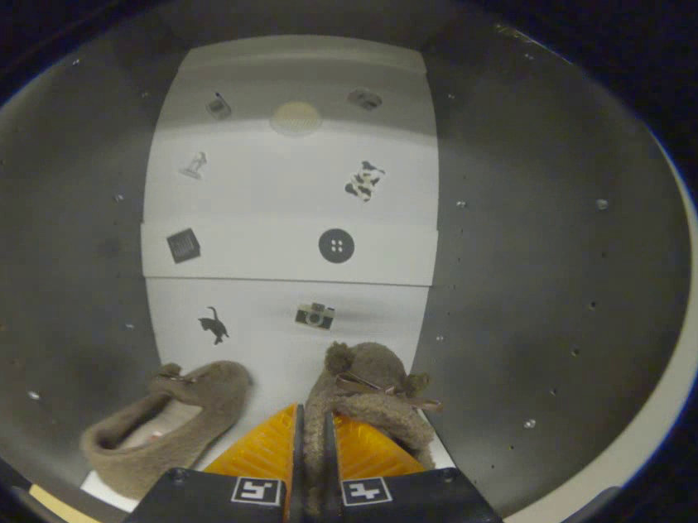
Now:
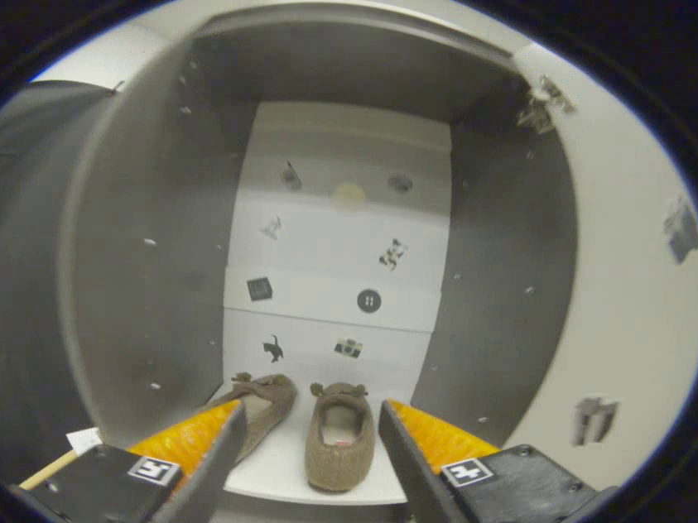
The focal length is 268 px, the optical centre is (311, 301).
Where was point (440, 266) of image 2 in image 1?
[430, 196]
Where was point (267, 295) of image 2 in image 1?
[194, 252]
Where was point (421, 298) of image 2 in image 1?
[409, 240]
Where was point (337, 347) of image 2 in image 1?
[299, 316]
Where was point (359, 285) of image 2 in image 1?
[321, 225]
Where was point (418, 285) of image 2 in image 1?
[404, 223]
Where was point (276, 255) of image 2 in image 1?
[202, 199]
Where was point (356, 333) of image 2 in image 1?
[323, 293]
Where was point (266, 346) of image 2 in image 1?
[203, 322]
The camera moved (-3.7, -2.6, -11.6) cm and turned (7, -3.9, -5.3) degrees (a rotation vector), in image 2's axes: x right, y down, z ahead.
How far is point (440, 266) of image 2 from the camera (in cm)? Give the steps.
Match in image 1: (430, 196)
Lens distortion: too large to triangulate
Depth by eye ≈ 37.4 cm
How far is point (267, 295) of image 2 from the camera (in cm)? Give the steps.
Match in image 1: (194, 252)
Lens distortion: too large to triangulate
Depth by eye ≈ 40.0 cm
